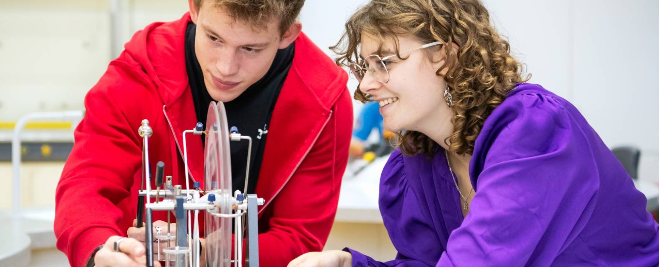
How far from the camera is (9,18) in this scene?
466 cm

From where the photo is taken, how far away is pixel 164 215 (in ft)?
3.79

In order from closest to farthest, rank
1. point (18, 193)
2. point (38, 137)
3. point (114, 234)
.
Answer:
point (114, 234) → point (18, 193) → point (38, 137)

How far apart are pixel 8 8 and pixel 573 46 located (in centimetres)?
393

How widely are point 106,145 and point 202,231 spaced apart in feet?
0.91

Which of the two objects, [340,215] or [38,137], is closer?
[340,215]

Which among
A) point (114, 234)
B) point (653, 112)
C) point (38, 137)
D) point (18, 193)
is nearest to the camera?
point (114, 234)

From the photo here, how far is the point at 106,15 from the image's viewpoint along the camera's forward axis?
15.1 feet

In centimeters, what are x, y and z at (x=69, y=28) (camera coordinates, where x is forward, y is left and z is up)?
(467, 174, 70)

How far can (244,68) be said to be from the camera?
127 cm

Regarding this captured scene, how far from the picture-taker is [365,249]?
244 cm

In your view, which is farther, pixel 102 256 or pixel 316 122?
pixel 316 122

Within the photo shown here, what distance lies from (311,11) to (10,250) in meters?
3.83

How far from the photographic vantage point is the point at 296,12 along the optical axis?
4.24 feet

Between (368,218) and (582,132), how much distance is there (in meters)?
1.32

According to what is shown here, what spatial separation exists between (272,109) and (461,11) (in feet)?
1.52

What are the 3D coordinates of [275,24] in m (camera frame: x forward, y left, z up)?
(1.24, 0.10, 0.20)

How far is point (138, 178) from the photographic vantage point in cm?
140

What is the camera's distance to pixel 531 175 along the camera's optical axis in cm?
96

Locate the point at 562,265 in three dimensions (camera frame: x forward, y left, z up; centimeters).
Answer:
(110, -37, -21)

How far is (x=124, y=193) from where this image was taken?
51.4 inches

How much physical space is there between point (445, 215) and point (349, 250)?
20 centimetres

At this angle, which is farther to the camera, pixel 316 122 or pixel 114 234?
pixel 316 122
